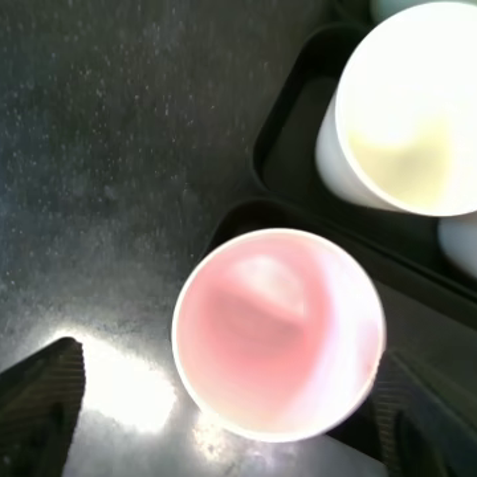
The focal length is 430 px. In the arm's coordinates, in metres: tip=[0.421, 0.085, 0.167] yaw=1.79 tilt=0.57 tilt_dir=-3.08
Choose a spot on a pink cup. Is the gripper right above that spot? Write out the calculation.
Pink cup: at (278, 333)
Going straight down, the gripper lands at: (203, 351)
Offset right in the picture: about 0.032 m
Offset up in the picture: about 0.005 m
Picture right, in the arm's axes = (cos(yaw), sin(yaw)) = (cos(1.79), sin(1.79)) = (-0.217, 0.976)
Picture up, in the arm's axes = (-sin(yaw), cos(yaw)) = (-0.976, -0.217)
Move = offset right * picture right + offset up * picture up = 0.032 * (-0.217, 0.976) + 0.005 * (-0.976, -0.217) = (-0.012, 0.030) m
Target = tip + move = (0.421, 0.085) + (-0.012, 0.030) = (0.409, 0.115) m
Length of the move = sqrt((-0.012)^2 + 0.030^2) = 0.032 m
Lined up (within 0.02 m)? 0.032 >= 0.02, so no
